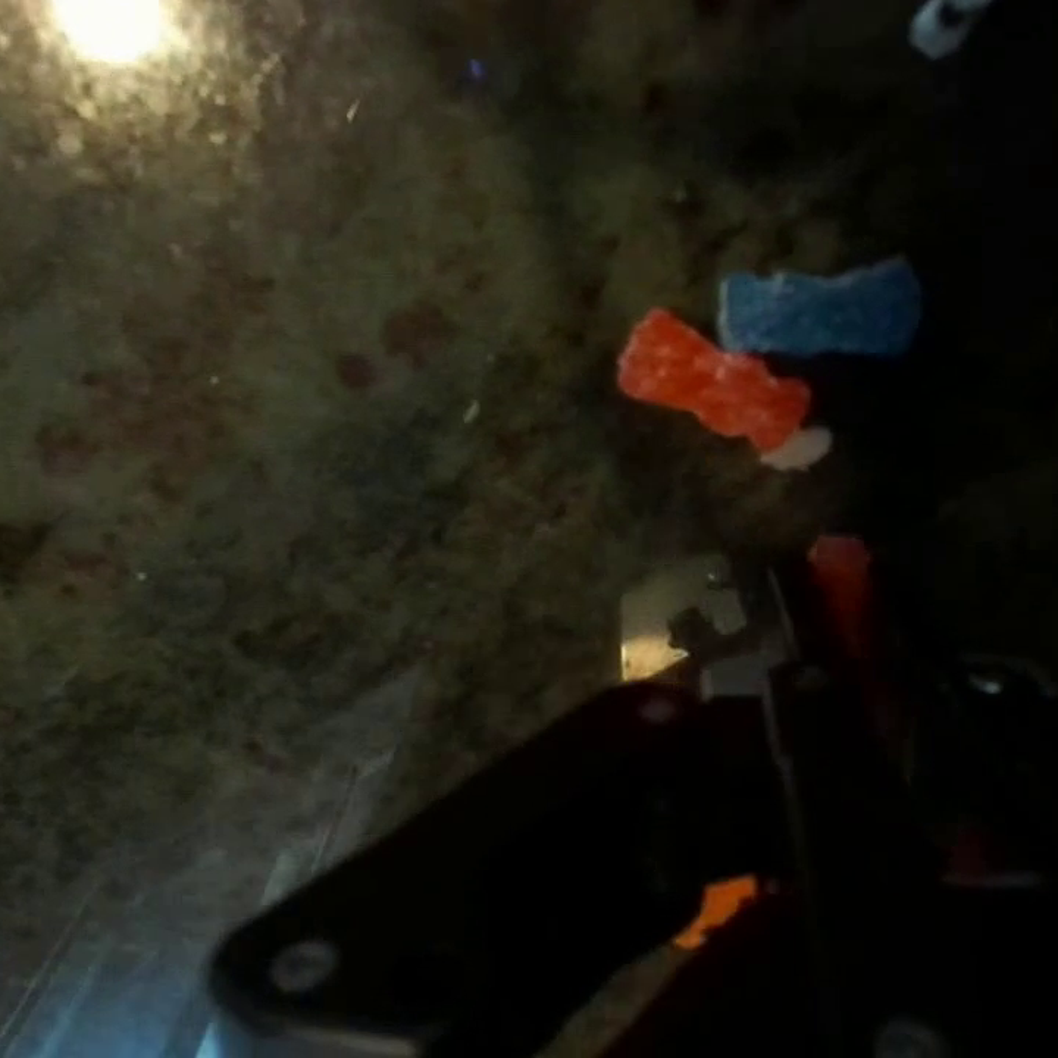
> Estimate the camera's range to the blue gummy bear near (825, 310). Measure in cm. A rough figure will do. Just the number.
16
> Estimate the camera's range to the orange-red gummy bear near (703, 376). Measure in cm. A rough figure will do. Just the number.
16
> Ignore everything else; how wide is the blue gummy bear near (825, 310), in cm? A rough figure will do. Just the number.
1
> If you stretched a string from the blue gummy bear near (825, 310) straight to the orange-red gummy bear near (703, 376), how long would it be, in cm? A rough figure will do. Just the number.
2
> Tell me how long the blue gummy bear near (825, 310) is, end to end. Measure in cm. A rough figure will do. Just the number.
3
